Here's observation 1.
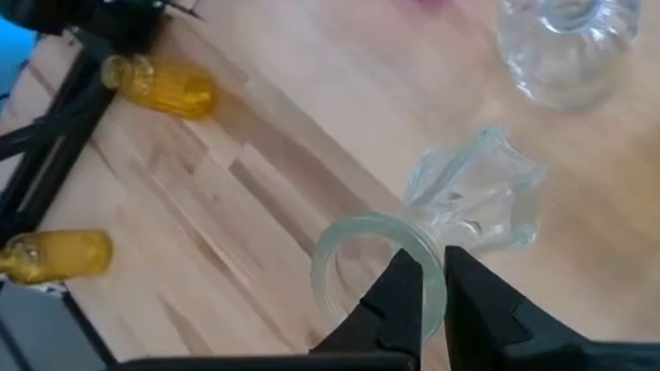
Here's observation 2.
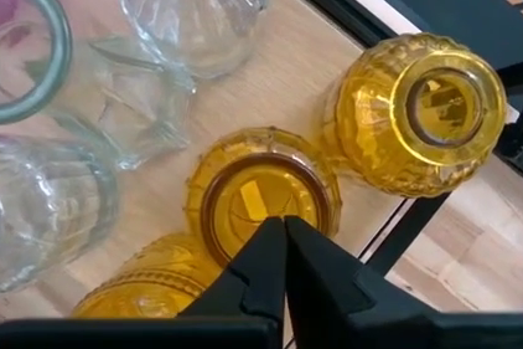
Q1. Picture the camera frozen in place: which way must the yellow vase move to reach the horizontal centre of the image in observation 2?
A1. left

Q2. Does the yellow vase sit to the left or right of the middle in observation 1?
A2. left

